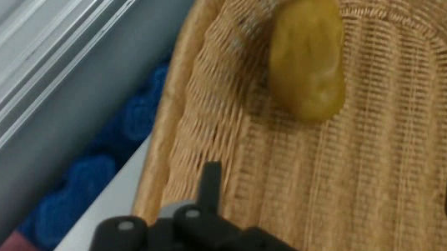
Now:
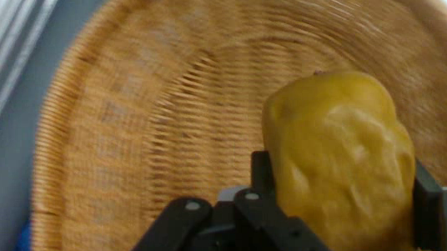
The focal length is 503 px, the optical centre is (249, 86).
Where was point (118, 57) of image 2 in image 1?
out of view
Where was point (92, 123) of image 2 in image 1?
[213, 41]
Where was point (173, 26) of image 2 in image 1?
out of view
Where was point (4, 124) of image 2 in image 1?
[95, 53]
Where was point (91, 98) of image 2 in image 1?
[220, 18]
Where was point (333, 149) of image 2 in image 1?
out of view
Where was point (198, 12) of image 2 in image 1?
out of view
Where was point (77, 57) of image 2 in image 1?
out of view
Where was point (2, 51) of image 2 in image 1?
out of view
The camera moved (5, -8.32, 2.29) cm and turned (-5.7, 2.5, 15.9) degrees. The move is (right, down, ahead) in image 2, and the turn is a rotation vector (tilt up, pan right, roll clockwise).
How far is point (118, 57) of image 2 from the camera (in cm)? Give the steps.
In image 1: out of view, so can't triangulate
Depth ≈ 34.3 cm
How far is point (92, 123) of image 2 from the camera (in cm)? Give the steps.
In image 1: (213, 41)
Lens distortion: small
Corrected for the turn = (213, 41) rotated by (5.7, -2.5, -15.9) degrees = (172, 5)
Disparity in y = 5 - 123 = -118 px
Pixels from centre = 5 - 86 = -81 px
Depth = (focal length · move down - pixels from centre · move ahead) / disparity = (503 · (-8.32) - (-81) · 2.29) / (-118) = (-4184.96 - (-185.49)) / (-118) = -3999.47 / (-118) = 33.9 cm
